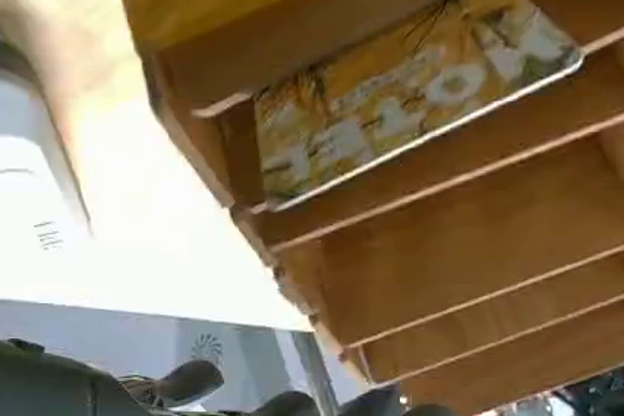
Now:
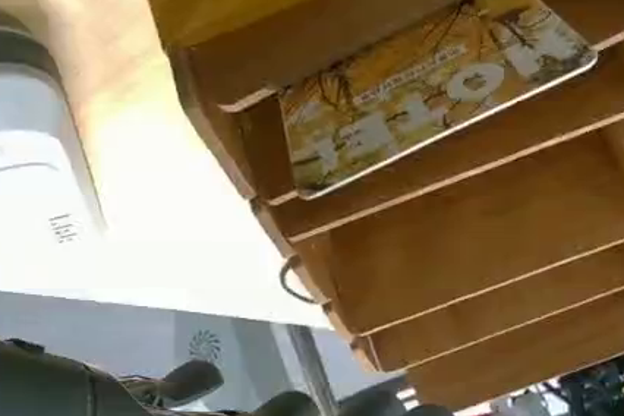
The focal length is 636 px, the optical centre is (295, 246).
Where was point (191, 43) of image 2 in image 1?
[163, 46]
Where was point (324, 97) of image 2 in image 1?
[300, 101]
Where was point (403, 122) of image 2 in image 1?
[379, 127]
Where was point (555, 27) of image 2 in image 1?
[540, 27]
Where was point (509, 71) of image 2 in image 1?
[490, 73]
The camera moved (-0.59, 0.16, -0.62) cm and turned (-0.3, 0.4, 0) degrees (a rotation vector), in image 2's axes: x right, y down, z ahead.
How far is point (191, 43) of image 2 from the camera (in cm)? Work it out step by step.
Match in image 1: (163, 46)
Lens distortion: small
With the camera's turn undone = (163, 46) rotated by (0.3, -0.4, 0) degrees = (158, 42)
Shift in x = 158 - 191 = -33 px
Pixels from centre = 158 - 295 = -137 px
Depth = (focal length · move right - pixels from centre · move ahead) / shift = (636 · (-0.59) - (-137) · (-0.62)) / (-33) = (-375.24 - 84.94) / (-33) = -460.18 / (-33) = 13.9 cm
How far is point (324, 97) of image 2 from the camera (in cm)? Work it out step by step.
Match in image 1: (300, 101)
Lens distortion: small
With the camera's turn undone = (300, 101) rotated by (0.3, -0.4, 0) degrees = (296, 97)
Shift in x = 296 - 324 = -28 px
Pixels from centre = 296 - 295 = 1 px
Depth = (focal length · move right - pixels from centre · move ahead) / shift = (636 · (-0.59) - 1 · (-0.62)) / (-28) = (-375.24 - (-0.62)) / (-28) = -374.62 / (-28) = 13.4 cm
